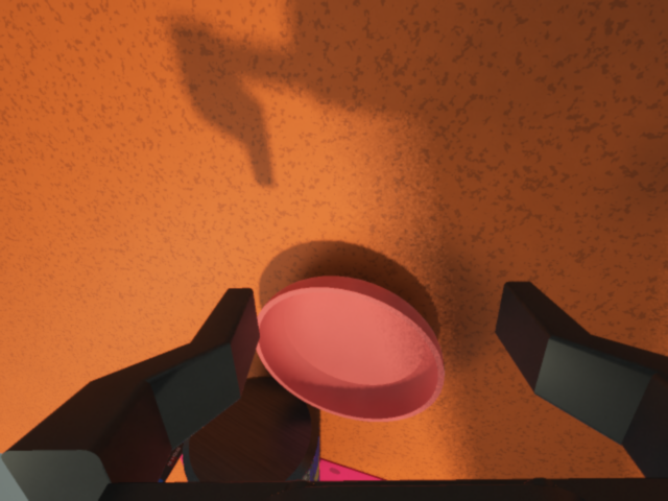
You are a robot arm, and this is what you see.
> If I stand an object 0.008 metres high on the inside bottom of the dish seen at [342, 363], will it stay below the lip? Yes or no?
Yes.
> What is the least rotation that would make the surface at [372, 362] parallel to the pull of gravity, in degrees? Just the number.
90
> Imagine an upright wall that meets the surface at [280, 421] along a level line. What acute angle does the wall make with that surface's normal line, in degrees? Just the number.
90
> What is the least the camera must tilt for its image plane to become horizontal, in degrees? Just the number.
38
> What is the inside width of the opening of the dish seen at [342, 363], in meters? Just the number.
0.087
